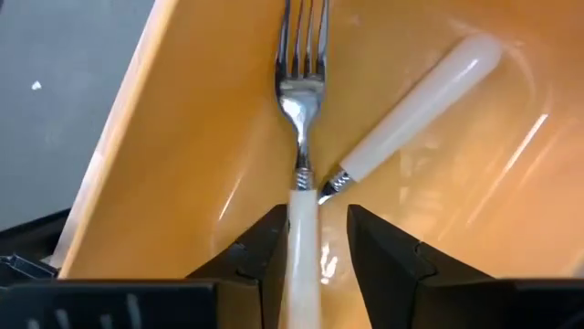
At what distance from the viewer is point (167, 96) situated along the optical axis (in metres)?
0.083

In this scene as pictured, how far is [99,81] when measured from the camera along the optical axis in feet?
0.521

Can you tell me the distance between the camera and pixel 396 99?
13.3cm

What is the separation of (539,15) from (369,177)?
8.8 centimetres

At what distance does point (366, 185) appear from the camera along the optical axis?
140 millimetres

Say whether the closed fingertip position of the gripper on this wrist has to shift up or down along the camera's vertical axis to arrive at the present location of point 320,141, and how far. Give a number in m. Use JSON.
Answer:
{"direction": "up", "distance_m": 0.032}

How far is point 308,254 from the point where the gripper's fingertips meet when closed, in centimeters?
2.1

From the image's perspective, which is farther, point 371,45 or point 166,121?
point 371,45

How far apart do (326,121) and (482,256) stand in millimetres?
97

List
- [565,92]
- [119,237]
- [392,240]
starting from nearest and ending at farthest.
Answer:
[392,240]
[119,237]
[565,92]

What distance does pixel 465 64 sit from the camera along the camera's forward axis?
0.402 feet

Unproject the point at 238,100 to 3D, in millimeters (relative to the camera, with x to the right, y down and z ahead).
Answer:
(-23, -27, 121)

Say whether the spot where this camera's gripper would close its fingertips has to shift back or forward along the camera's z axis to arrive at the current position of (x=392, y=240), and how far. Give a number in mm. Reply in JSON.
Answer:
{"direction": "back", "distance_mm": 34}

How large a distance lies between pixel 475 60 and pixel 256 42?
0.297 feet

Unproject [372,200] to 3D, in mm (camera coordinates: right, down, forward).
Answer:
(37, 16, 140)

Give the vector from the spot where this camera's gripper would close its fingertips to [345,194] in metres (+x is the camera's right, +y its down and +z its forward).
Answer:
(0.014, -0.006, 0.032)

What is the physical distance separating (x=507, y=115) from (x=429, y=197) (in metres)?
0.048

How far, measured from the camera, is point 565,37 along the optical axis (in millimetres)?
110

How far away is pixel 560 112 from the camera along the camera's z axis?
12.4 cm

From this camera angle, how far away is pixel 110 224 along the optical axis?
9.1 centimetres

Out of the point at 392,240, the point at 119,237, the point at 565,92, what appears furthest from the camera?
the point at 565,92

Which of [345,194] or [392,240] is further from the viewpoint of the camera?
[345,194]

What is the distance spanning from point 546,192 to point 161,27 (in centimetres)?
16.1

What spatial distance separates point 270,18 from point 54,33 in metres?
0.133

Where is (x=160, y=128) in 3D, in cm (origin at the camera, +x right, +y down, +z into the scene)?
(-4.0, -1.2, 8.8)

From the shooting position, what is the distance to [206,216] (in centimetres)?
14.7

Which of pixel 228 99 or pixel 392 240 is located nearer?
pixel 392 240
